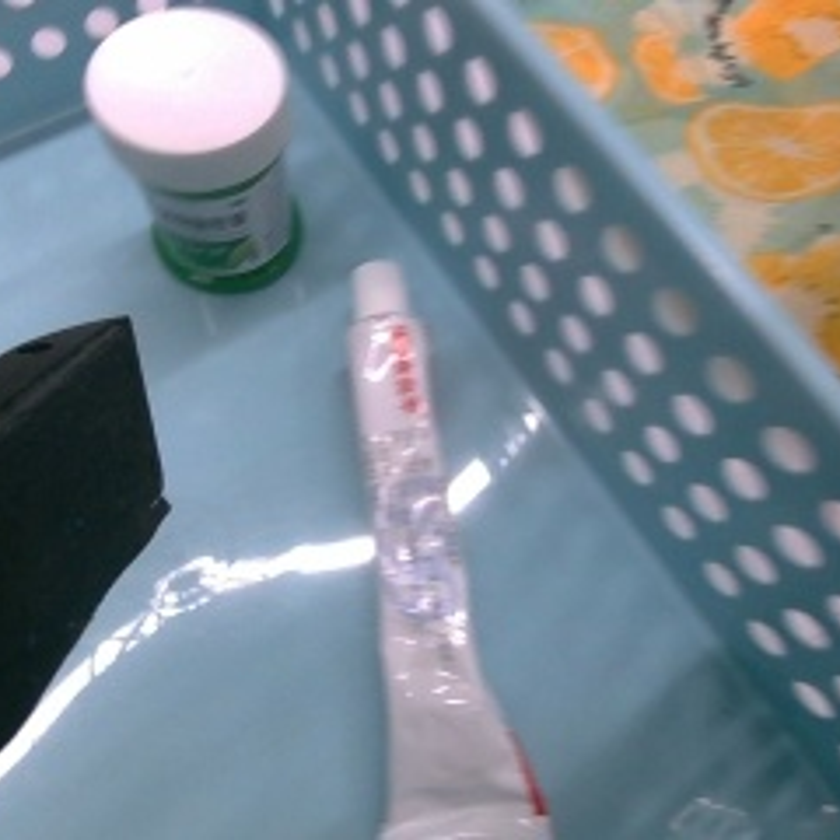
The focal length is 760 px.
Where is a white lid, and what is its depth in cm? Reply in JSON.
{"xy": [187, 71], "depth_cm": 15.8}
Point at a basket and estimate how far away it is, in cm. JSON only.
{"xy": [754, 673], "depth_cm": 17.2}
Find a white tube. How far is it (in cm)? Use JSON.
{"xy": [463, 792], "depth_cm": 14.9}
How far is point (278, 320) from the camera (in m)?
0.201
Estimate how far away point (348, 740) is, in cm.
16.7
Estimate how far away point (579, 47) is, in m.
0.238
